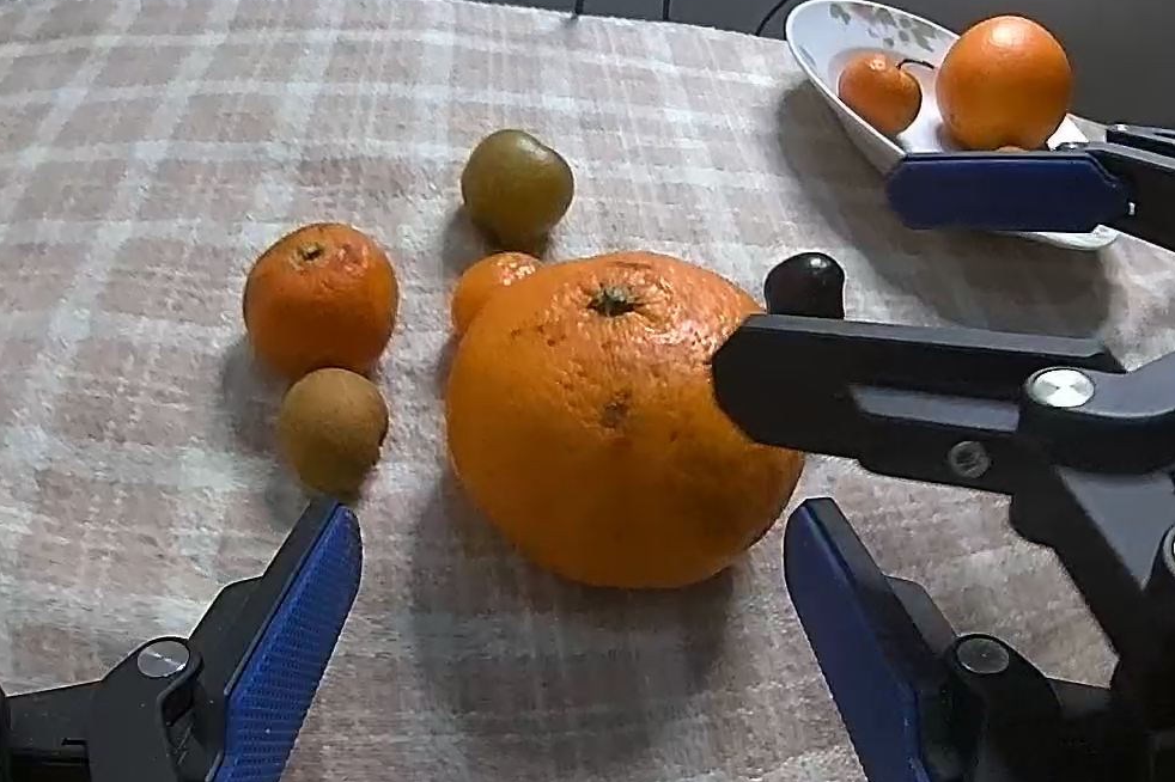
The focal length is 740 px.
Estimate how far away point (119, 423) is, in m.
0.15
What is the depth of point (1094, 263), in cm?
28.7
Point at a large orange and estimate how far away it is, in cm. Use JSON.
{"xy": [590, 438], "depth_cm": 11.9}
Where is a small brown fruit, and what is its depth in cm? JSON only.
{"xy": [332, 427], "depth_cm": 14.5}
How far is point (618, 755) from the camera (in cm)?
12.7
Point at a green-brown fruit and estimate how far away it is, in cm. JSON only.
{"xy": [517, 189], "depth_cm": 20.2}
